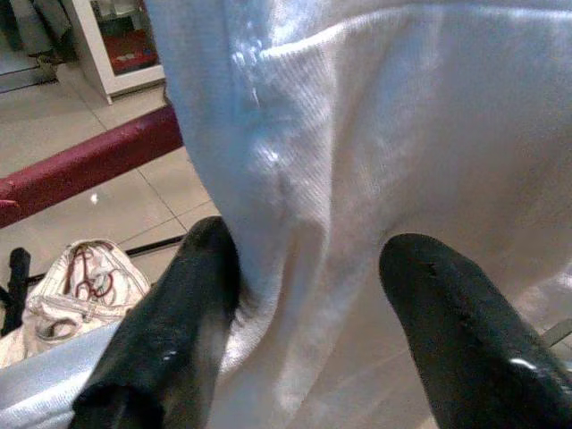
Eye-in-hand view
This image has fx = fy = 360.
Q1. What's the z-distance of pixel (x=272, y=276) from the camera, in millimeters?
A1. About 80 millimeters.

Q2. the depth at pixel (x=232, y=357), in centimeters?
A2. About 8.5 centimeters.

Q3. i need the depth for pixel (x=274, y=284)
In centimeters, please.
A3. About 8.1 centimeters.

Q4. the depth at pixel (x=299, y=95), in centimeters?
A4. About 6.2 centimeters.

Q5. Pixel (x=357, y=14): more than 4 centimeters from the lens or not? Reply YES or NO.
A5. YES.

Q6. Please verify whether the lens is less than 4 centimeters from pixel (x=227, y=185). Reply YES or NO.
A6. NO.

